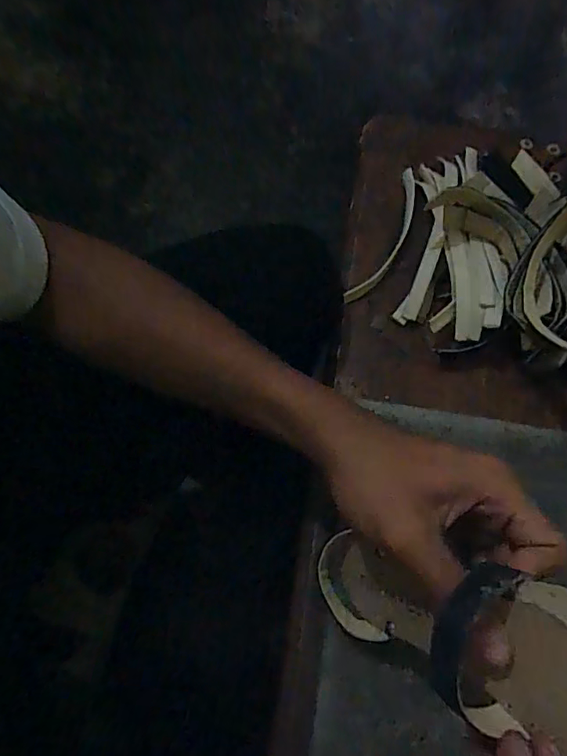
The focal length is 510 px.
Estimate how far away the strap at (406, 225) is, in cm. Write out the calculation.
Edge pixels: (412, 169), (347, 304)
Physical size: about 13.6 cm
Size in pixels = sqrt((412 - 347)^2 + (304 - 169)^2) = 150 px
Depth = focal length * physical size / size in pixels = 510 * 13.6 / 150 = 46.2 cm
